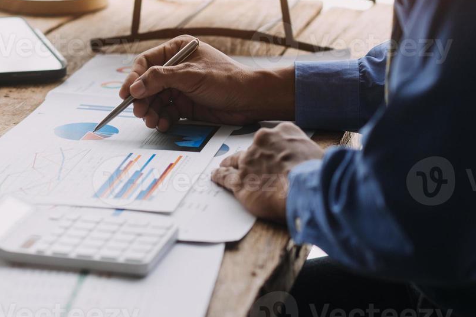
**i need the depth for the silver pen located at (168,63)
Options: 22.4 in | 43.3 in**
43.3 in

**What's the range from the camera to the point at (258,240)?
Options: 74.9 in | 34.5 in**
34.5 in

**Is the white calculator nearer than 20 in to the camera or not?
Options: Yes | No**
No

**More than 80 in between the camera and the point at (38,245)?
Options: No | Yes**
No

